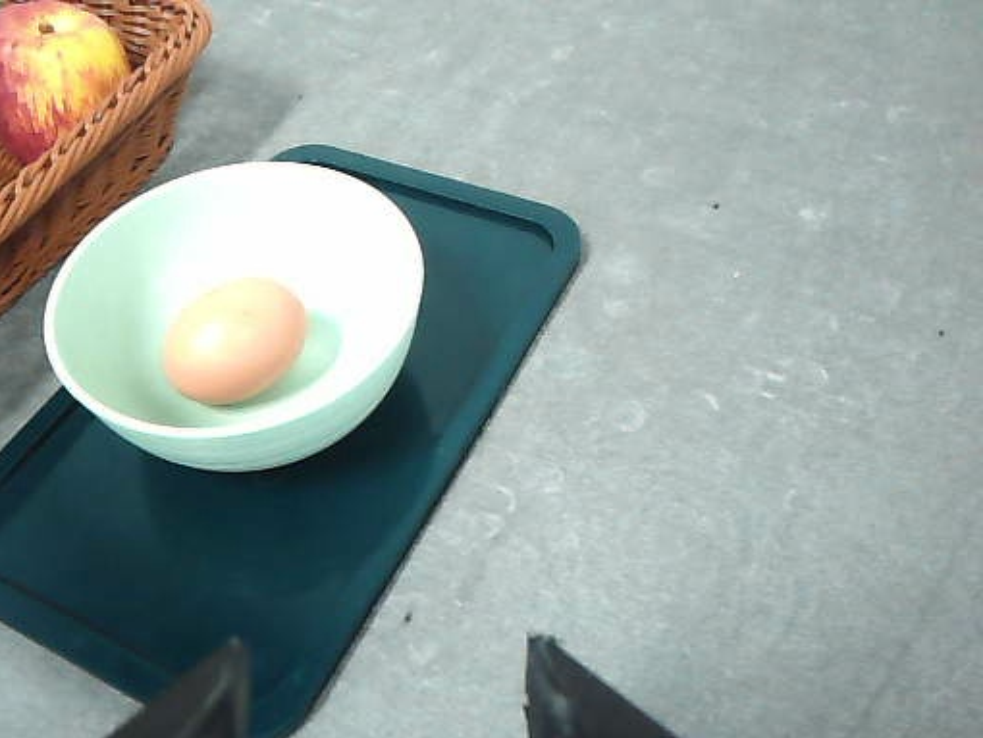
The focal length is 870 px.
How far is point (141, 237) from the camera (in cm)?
33.8
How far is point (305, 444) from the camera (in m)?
0.29
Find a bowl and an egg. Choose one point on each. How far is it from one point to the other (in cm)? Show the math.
Bowl: pixel (311, 232), depth ~ 34.5 cm
Egg: pixel (234, 342), depth ~ 32.6 cm
Difference across the image ~ 5.4 cm
Depth difference = 34.5 - 32.6 = 1.9 cm
Distance = sqrt(difference across the image**2 + depth difference**2) = sqrt(5.4**2 + 1.9**2) = 5.7 cm
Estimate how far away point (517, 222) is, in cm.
39.1
